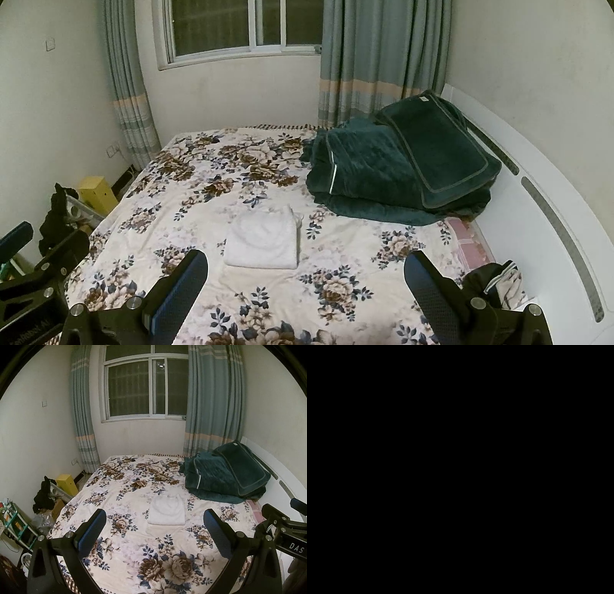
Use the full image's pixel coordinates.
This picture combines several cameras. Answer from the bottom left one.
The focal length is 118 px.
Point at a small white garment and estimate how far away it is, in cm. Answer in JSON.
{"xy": [166, 511], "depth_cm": 81.6}
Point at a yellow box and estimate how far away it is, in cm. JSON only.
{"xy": [66, 484], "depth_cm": 139.1}
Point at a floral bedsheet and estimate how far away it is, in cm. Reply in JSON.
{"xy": [134, 546], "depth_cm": 58.2}
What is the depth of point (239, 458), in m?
0.953
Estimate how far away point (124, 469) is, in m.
1.305
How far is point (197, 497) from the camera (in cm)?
91.9
